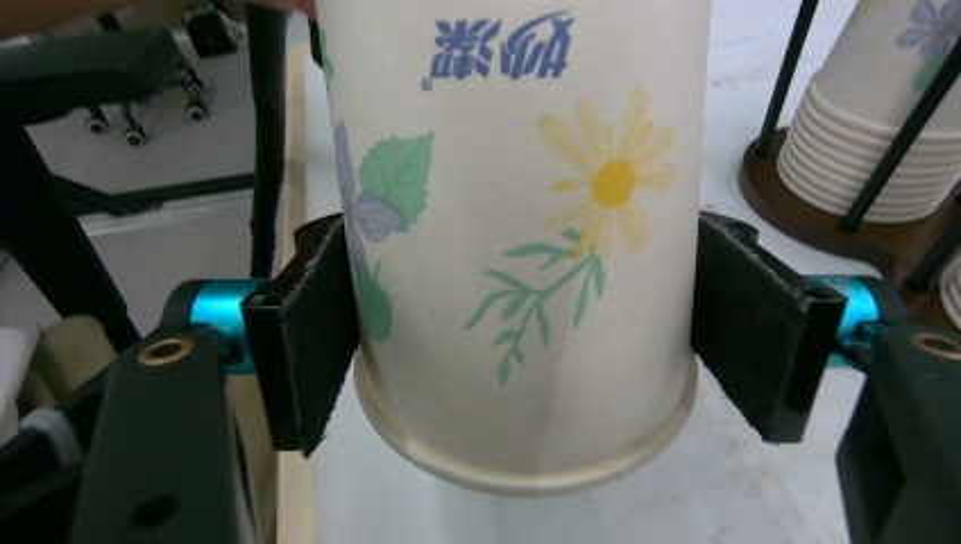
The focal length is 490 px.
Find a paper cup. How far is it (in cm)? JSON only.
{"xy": [517, 107], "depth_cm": 6.7}
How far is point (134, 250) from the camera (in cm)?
121.4
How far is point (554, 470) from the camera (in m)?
0.09
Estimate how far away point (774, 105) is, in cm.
24.9
